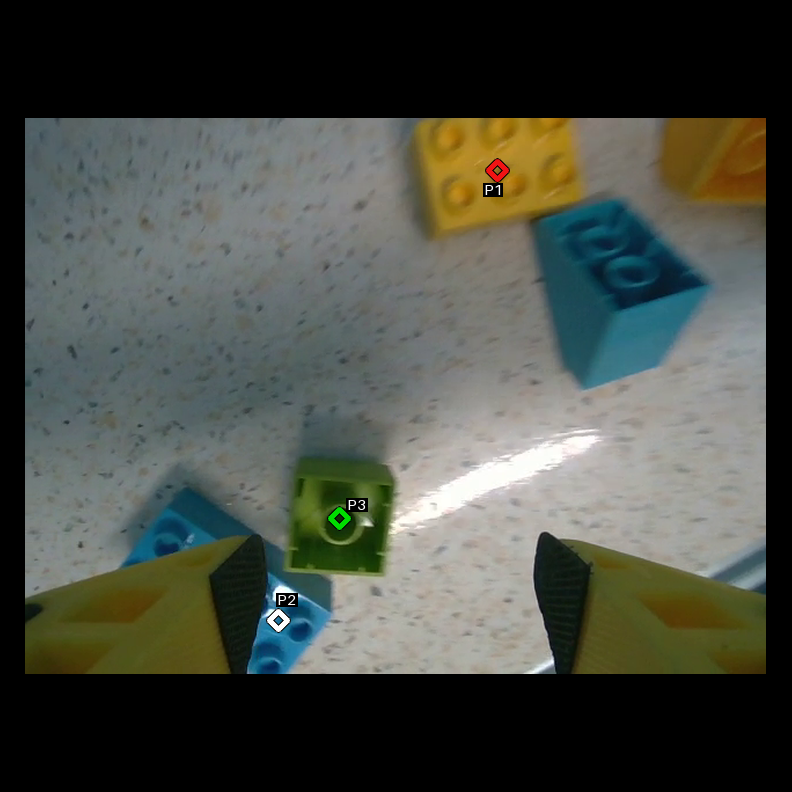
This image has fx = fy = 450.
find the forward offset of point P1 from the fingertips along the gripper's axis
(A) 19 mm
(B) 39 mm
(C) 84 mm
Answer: C
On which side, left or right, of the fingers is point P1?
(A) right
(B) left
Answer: A
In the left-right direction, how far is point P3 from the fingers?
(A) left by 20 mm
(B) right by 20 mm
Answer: A
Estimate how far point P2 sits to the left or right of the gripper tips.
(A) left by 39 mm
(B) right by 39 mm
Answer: A
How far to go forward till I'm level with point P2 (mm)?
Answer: 27 mm
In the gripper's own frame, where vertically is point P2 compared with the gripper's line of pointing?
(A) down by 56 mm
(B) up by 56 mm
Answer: A
